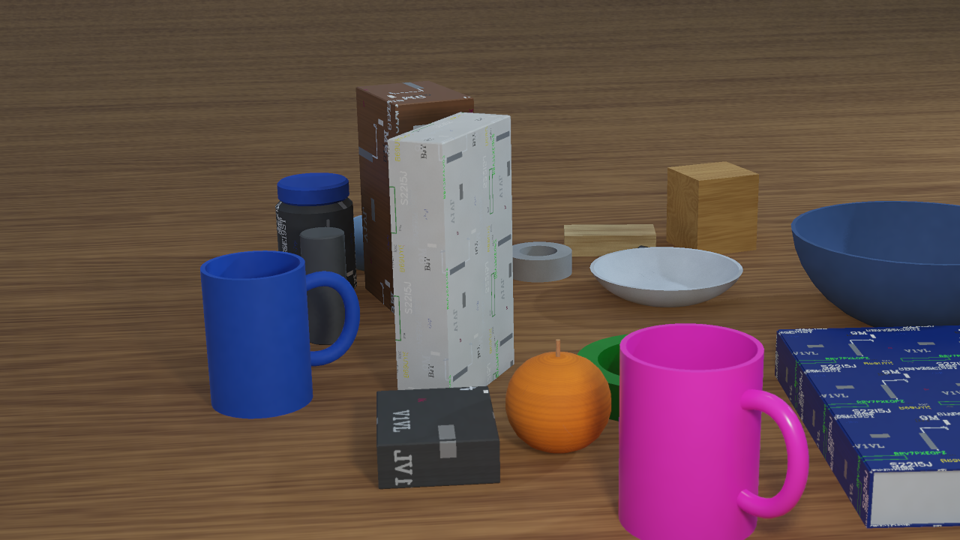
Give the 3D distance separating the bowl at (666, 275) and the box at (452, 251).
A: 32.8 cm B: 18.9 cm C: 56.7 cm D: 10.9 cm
A
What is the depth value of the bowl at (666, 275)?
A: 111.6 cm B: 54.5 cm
A
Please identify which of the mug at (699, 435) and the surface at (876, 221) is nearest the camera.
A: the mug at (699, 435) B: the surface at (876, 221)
A
